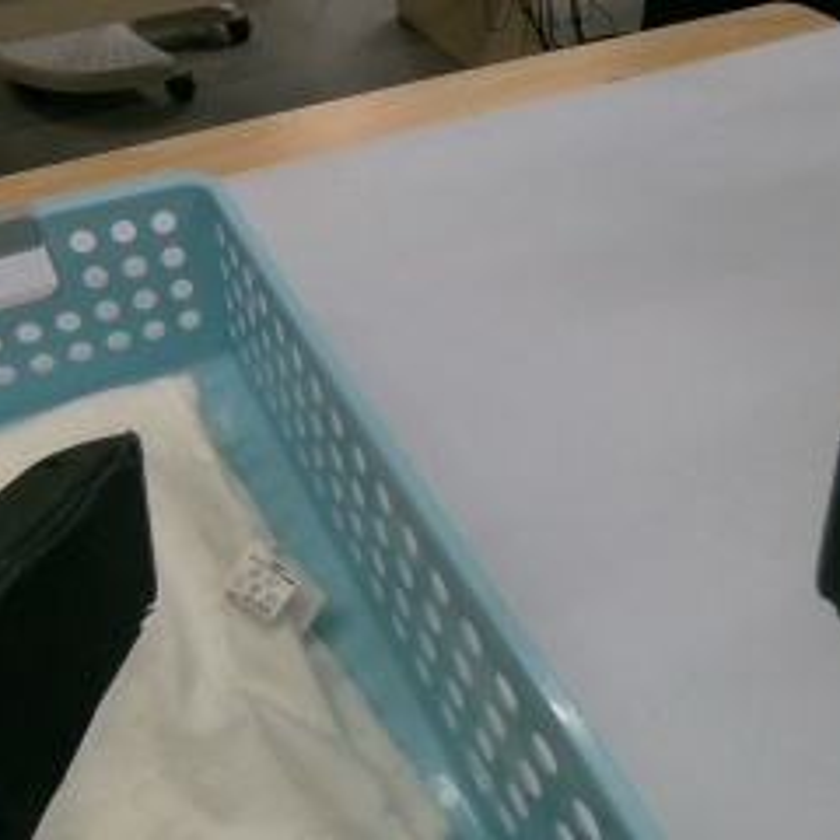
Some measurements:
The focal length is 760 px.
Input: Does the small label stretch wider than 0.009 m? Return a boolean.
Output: True
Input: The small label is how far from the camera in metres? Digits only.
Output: 0.227
